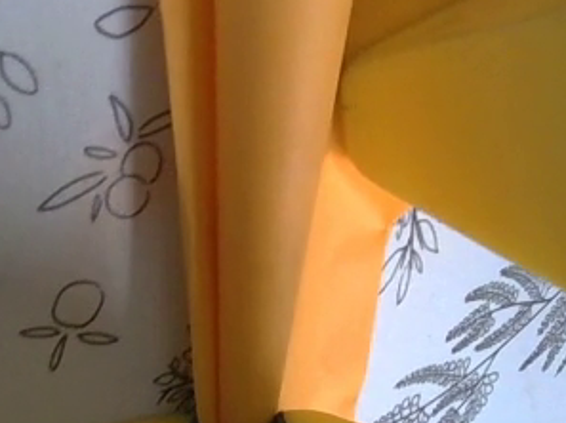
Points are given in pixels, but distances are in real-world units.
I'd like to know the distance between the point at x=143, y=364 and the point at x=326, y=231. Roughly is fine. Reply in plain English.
They're about 28 mm apart.
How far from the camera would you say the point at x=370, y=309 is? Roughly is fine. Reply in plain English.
I'd estimate 108 mm.
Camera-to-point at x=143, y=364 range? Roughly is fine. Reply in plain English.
The depth is 88 mm.
